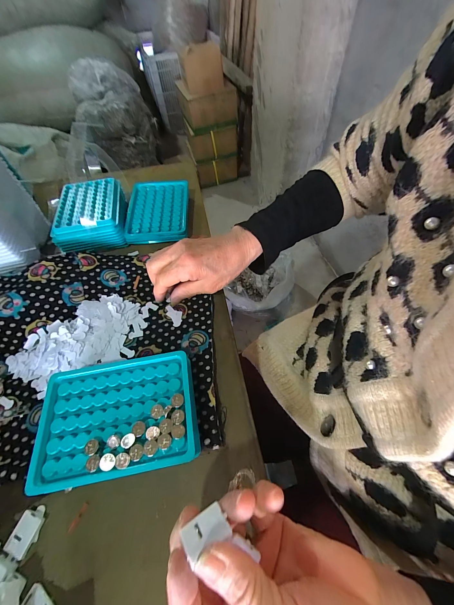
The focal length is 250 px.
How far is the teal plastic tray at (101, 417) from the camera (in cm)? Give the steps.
Opposite edges: (35, 438), (195, 404)
Real span ≈ 15.1 cm
Span in pixels = √((195 - 35)² + (438 - 404)²) = 164 px
Depth = focal length × real span / span in pixels = 250 × 15.1 / 164 = 23.0 cm
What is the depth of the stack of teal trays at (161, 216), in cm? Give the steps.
Opposite edges: (126, 213), (188, 213)
Real span ≈ 10.2 cm
Span in pixels = 188 - 126 = 62 px
Depth = focal length × real span / span in pixels = 250 × 10.2 / 62 = 41.1 cm
